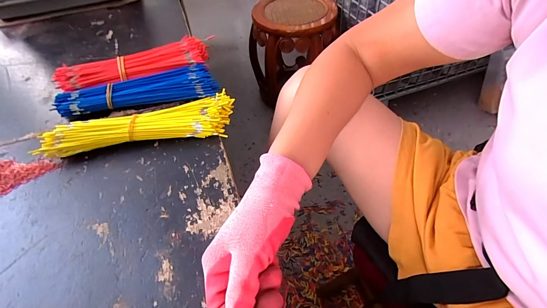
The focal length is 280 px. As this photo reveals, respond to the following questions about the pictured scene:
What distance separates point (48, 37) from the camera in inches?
24.23

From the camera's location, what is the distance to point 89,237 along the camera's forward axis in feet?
1.062

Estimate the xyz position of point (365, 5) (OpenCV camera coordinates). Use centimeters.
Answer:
(29.6, -47.7, 89.8)

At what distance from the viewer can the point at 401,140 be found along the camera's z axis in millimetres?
438

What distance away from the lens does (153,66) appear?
1.585 ft

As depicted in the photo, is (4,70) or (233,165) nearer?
(4,70)

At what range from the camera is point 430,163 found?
0.414 m

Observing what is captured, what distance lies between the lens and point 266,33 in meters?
0.963

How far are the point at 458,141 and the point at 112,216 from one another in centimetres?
119.0

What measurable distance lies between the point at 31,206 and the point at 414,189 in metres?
0.517

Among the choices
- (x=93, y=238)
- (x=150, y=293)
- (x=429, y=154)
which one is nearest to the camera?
(x=150, y=293)

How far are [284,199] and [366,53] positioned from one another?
18.8cm

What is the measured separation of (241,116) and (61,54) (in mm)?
719

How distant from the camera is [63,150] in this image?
38.3 centimetres

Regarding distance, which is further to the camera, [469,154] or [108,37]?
[108,37]

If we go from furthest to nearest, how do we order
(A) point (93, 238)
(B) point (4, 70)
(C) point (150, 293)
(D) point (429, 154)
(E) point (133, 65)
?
1. (B) point (4, 70)
2. (E) point (133, 65)
3. (D) point (429, 154)
4. (A) point (93, 238)
5. (C) point (150, 293)

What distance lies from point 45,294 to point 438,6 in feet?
1.521

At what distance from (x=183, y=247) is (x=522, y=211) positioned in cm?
30.7

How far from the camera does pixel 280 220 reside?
0.747 feet

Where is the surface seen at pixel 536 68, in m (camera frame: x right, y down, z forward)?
(0.174, -0.056, 0.184)

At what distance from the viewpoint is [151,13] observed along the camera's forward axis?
26.31 inches

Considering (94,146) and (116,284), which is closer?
(116,284)

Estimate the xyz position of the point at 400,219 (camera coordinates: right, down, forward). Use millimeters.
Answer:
(188, 96, 411)
